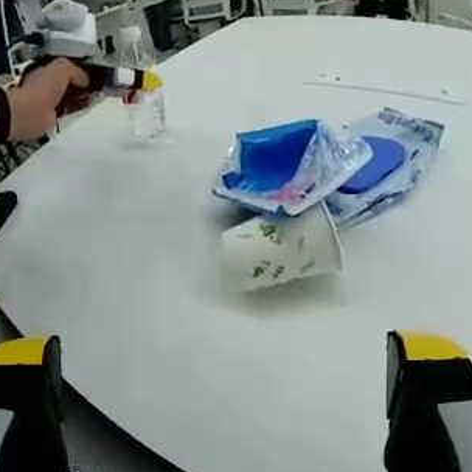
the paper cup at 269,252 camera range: 230 millimetres
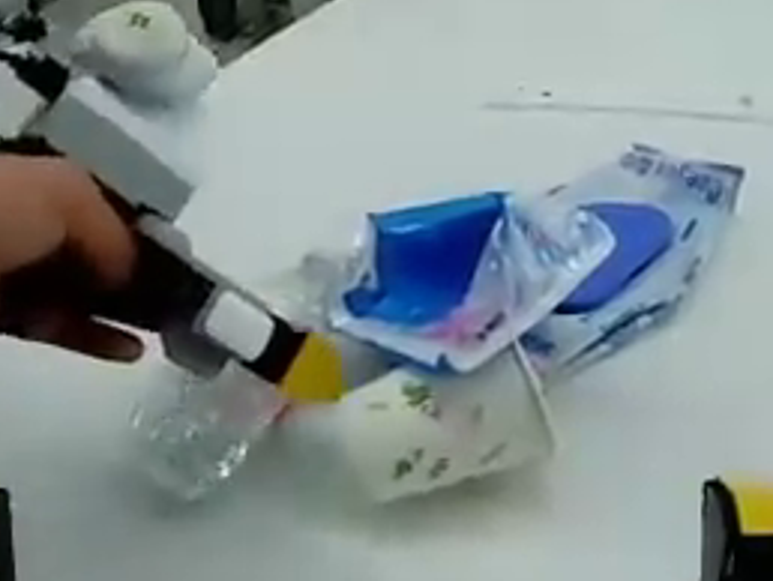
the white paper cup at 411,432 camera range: 241 millimetres
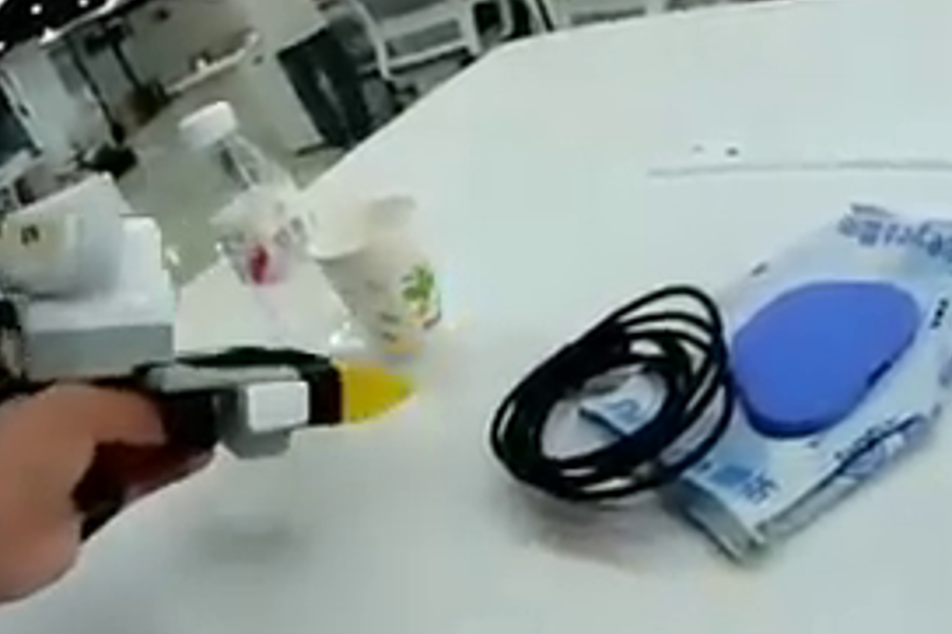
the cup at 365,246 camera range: 382 millimetres
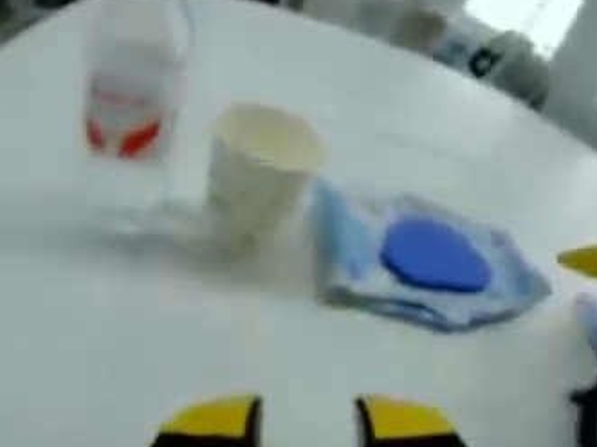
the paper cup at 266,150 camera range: 208 millimetres
